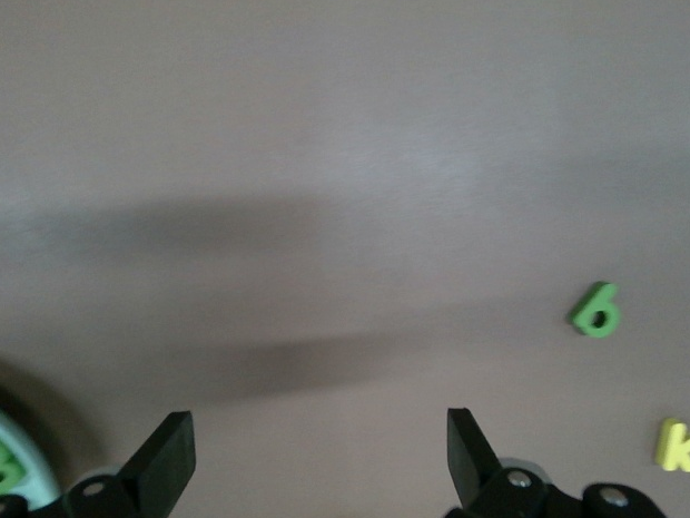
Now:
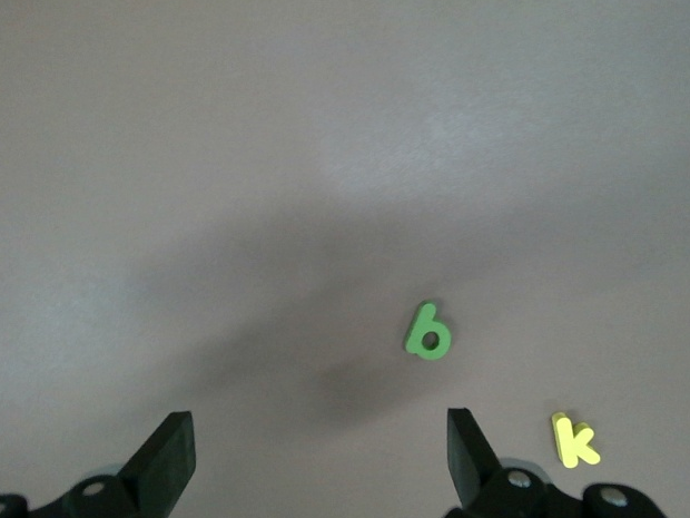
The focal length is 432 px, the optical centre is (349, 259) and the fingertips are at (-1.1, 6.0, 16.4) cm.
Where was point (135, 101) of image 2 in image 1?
out of view
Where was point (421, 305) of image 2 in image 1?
[599, 284]
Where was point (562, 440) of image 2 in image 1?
[670, 445]
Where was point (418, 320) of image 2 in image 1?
[595, 297]
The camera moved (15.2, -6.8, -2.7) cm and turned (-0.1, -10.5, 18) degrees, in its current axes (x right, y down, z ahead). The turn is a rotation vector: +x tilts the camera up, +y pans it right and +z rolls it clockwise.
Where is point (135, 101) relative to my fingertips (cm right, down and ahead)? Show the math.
In image 1: out of view, so can't triangulate
Depth by eye ~ 25.1 cm
Right of the camera ~ -12.6 cm
Down from the camera ~ -9.2 cm
Offset = (right, down, depth) - fingertips = (-12.6, -9.2, 25.1) - (-1.1, 6.0, 16.4) = (-11.5, -15.2, 8.7) cm
Between the fingers? no
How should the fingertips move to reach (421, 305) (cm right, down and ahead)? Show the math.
In image 1: (599, 284)
Lens distortion: small
Corrected for the turn = (599, 284) rotated by (0.1, 10.5, -18) degrees = (712, 184)
Shift in x = 712 - 421 = 291 px
Pixels from centre = 712 - 349 = 363 px
Depth = (focal length * move right - pixels from centre * move ahead) / shift = (432 * 15.2 - 363 * (-2.7)) / 291 = (6566.4 - (-980.1)) / 291 = 7546.5 / 291 = 25.9 cm
Right of the camera = (x - centre x) * depth / focal length = (421 - 349) * 25.9 / 432 = 4.3 cm
Down from the camera = (y - centre y) * depth / focal length = (305 - 259) * 25.9 / 432 = 2.8 cm
Offset = (right, down, depth) - fingertips = (4.3, 2.8, 25.9) - (-1.1, 6.0, 16.4) = (5.4, -3.2, 9.5) cm
Between the fingers? no
